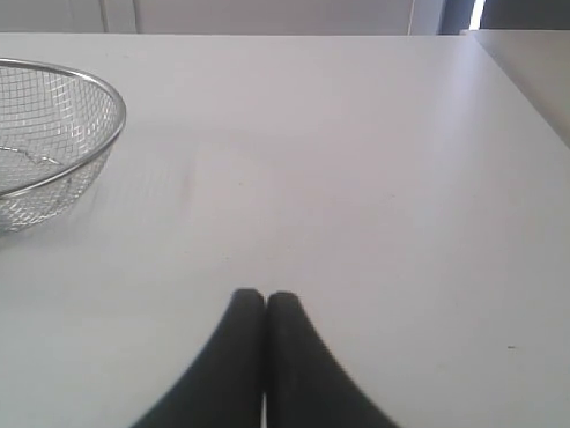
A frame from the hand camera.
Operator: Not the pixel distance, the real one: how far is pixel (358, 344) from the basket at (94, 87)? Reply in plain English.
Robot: It comes to 28 cm.
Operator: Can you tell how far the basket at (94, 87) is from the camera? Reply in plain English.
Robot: 44 cm.
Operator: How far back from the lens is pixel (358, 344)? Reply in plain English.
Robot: 32 cm, roughly.
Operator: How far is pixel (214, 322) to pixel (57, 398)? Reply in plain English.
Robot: My estimate is 9 cm.
